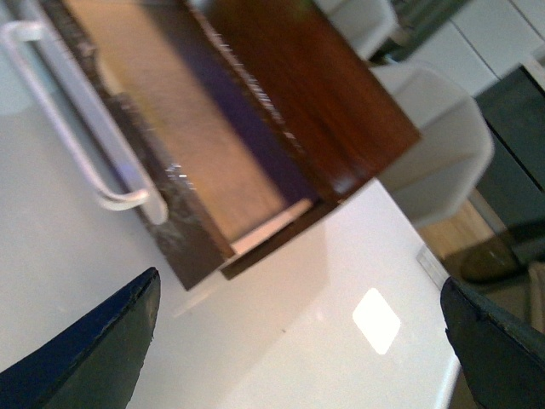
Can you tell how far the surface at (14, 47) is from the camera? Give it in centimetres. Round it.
~25 cm
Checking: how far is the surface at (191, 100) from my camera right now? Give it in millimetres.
~364 mm
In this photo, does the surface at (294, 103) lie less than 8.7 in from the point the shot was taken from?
No
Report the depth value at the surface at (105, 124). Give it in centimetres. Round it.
~25 cm
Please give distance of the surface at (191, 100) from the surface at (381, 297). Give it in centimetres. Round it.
~46 cm
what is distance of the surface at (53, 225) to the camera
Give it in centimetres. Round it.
~36 cm
